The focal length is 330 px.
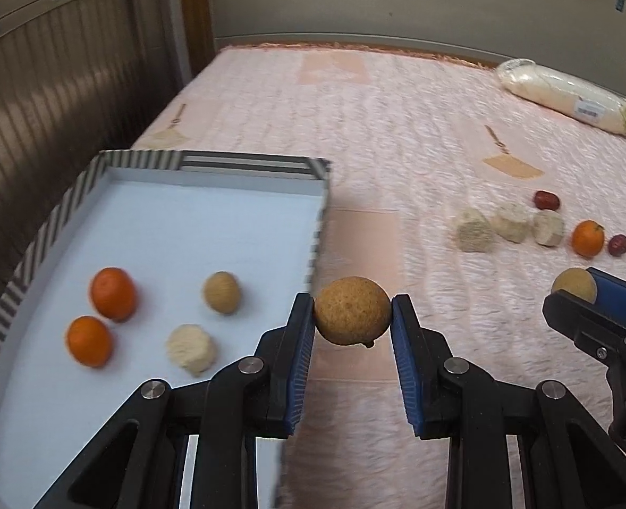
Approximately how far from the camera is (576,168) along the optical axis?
0.976 feet

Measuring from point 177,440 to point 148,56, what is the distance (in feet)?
2.149

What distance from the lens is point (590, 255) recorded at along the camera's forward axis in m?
0.206

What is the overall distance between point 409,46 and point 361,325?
726 mm

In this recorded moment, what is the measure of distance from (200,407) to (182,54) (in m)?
0.727

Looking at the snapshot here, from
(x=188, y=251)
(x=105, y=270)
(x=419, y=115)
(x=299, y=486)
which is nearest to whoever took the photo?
(x=299, y=486)

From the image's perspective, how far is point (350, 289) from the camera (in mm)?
114

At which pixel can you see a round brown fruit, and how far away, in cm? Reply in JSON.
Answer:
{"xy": [353, 319], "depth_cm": 10.9}

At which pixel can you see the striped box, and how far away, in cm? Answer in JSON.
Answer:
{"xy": [321, 210], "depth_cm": 20.2}

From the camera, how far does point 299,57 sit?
0.473 metres

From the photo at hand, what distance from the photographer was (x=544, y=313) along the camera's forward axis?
0.389 ft

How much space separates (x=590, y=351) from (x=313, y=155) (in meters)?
0.271

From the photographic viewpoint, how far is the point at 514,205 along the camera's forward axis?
0.755ft

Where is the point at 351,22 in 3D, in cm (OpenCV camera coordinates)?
(7.2, -51.0, 58.9)

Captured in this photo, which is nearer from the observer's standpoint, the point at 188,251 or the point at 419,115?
the point at 188,251

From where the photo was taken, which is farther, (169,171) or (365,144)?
(365,144)

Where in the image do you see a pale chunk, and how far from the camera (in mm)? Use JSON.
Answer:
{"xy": [191, 349], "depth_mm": 167}

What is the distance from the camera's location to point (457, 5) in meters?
0.511

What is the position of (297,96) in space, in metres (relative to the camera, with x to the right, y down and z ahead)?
(-0.024, -0.199, 0.380)

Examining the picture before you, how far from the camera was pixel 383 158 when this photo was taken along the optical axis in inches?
11.64
